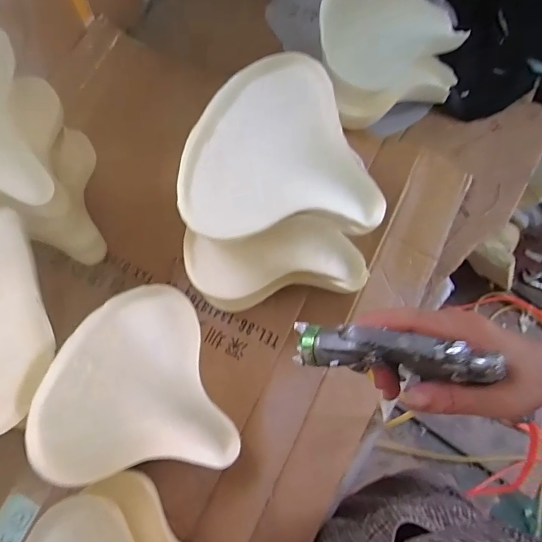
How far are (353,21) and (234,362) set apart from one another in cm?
60.9

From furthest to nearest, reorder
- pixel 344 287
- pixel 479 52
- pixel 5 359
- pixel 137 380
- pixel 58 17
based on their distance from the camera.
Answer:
pixel 479 52 → pixel 58 17 → pixel 344 287 → pixel 137 380 → pixel 5 359

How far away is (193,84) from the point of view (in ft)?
2.55

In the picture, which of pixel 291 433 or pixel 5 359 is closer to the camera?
pixel 5 359

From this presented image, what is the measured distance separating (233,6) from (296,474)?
0.93m

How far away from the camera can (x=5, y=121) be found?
0.50 meters

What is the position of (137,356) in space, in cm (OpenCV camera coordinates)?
(-17.6, 11.2, 53.4)

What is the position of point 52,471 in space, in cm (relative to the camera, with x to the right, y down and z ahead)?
(-25.8, 23.6, 47.9)

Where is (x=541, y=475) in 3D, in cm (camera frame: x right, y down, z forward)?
(85.7, 64.8, 128.7)

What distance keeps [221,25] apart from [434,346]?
2.877 ft

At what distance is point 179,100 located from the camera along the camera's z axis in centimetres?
77.1

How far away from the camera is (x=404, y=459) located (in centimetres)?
131.6

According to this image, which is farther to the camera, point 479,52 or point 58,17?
point 479,52

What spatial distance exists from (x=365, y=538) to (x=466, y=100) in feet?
2.48

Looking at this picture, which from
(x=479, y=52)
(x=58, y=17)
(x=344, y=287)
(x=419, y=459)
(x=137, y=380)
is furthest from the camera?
(x=419, y=459)

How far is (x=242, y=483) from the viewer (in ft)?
1.88

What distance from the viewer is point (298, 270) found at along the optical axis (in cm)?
57.8

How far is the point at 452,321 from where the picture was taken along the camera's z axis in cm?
26.5

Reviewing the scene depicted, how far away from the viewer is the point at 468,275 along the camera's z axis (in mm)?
1355

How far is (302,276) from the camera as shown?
0.59m

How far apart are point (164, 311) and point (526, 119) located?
0.74 m

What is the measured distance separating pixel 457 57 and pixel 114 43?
27.57 inches

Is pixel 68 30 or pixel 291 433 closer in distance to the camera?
pixel 291 433
